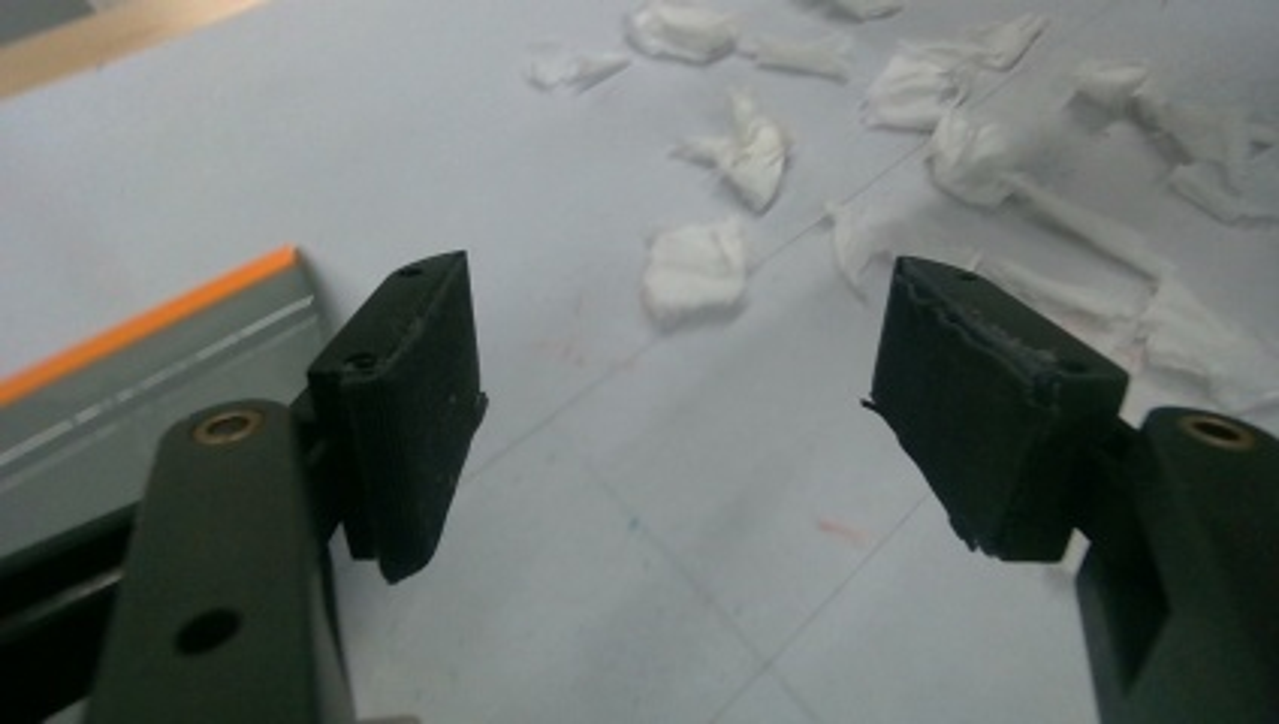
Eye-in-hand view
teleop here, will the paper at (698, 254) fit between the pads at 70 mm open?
yes

